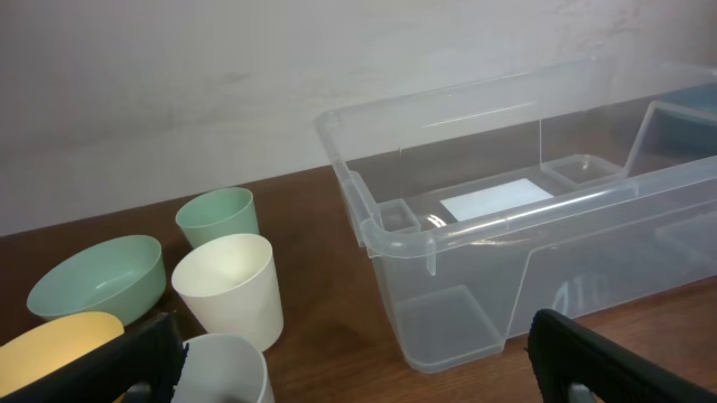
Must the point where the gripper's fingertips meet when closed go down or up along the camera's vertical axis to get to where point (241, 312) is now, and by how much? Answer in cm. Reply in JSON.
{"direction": "down", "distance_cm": 4.7}

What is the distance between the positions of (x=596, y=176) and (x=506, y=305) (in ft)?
1.04

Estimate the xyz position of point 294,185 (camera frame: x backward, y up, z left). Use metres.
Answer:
(-0.584, 0.027, 0.104)

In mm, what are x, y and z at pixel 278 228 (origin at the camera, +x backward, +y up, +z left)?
(-475, -35, 105)

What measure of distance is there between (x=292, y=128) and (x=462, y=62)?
299 millimetres

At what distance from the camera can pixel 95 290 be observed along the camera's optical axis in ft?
1.32

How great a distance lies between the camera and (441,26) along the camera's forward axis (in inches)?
22.21

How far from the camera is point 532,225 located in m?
0.20

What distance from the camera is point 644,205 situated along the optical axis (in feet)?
0.73

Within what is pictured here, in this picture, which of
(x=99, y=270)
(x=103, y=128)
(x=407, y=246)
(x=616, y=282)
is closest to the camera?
(x=407, y=246)

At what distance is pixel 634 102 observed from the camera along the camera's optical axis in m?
0.43

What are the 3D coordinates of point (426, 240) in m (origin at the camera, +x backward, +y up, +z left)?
(-0.188, -0.019, -0.034)

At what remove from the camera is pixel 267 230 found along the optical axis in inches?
18.72

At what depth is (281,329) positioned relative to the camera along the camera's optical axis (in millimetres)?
321

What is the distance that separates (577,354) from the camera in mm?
76

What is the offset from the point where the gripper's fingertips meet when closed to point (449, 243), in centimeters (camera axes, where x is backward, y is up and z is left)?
(-9.4, 1.2, -4.8)

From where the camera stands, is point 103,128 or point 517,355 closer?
point 517,355

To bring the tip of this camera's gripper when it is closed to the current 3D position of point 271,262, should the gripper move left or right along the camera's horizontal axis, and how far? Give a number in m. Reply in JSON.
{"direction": "left", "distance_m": 0.066}

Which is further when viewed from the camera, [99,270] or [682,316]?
[99,270]

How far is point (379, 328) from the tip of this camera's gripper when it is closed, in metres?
0.23

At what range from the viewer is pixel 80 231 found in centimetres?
55.4

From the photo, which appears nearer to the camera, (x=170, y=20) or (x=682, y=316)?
(x=682, y=316)

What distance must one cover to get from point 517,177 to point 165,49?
20.33 inches

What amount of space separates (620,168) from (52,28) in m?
0.76

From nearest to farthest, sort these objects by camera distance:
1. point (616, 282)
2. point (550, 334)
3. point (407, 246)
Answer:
point (550, 334), point (407, 246), point (616, 282)

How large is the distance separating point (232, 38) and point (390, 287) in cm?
45.6

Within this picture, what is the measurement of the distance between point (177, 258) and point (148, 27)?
314mm
